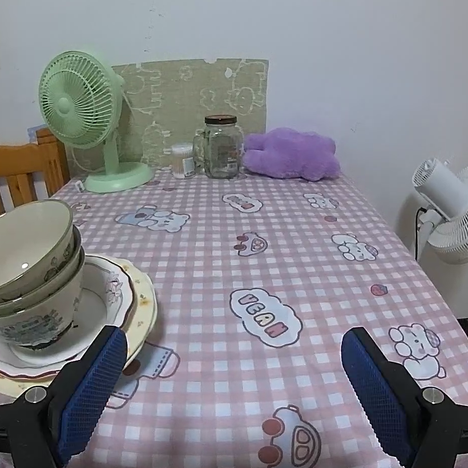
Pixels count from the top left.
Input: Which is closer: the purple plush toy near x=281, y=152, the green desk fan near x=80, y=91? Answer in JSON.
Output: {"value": "green desk fan"}
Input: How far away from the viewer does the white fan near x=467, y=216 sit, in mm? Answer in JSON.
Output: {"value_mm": 598}
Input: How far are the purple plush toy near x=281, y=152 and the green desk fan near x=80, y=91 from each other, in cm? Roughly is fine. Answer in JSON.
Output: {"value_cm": 46}
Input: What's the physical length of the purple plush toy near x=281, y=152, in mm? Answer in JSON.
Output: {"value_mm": 217}
